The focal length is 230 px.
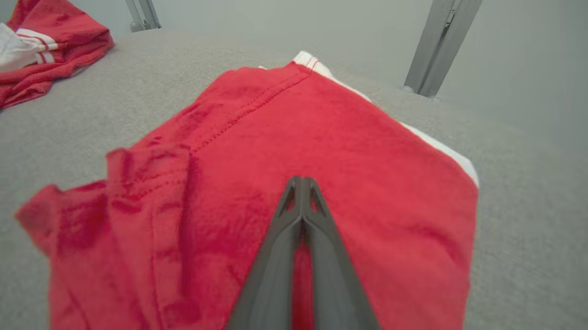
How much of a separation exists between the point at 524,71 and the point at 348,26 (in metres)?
0.345

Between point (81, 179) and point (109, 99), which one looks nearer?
point (81, 179)

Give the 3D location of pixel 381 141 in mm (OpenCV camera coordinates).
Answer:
(46, -12, 120)

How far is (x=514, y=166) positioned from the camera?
0.169 m

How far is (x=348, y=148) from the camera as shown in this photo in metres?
0.118

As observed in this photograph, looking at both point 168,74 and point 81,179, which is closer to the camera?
point 81,179

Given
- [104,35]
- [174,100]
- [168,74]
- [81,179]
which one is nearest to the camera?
[81,179]

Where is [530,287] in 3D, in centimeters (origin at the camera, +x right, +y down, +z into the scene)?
(11.8, 6.2, 10.7)

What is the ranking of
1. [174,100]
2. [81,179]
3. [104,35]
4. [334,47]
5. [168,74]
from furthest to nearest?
[334,47] > [104,35] > [168,74] > [174,100] > [81,179]

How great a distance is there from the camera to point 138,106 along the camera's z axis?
21.6 centimetres

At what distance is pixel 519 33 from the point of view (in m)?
0.360

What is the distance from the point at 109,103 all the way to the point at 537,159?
39.1 cm

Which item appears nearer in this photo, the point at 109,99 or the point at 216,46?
the point at 109,99

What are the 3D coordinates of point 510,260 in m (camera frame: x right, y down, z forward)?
(0.115, 0.051, 0.116)

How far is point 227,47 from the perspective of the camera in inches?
13.26

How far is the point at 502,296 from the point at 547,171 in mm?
129

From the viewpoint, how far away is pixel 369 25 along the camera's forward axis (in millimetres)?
486

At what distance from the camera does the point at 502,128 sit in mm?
213

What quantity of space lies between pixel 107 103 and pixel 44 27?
0.605 ft

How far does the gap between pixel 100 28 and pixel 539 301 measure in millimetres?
504

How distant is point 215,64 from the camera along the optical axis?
284 mm

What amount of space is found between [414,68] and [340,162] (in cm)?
48.9

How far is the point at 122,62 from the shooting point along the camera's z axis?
0.296 meters
